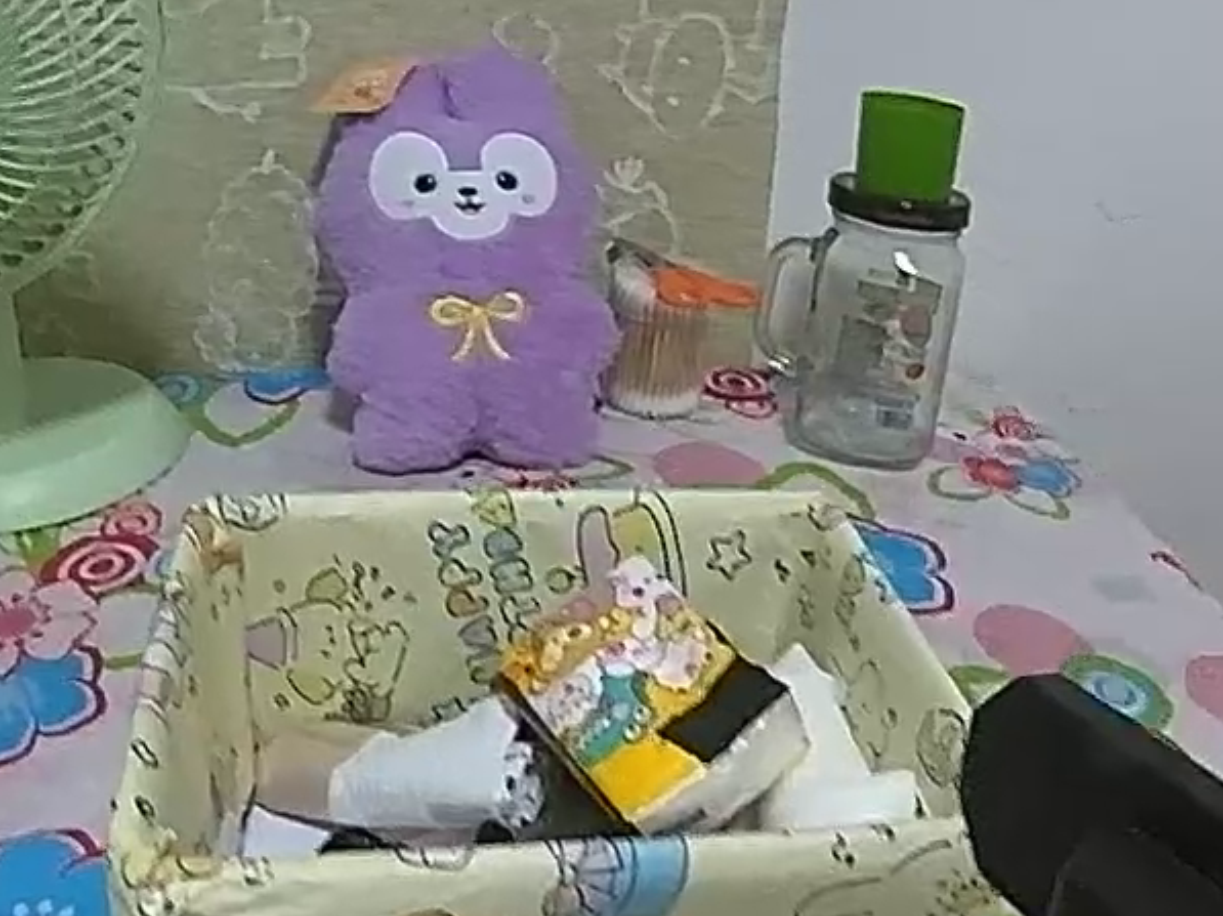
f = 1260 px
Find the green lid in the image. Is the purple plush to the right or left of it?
left
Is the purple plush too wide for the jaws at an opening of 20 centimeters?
no
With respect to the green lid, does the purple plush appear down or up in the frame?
down
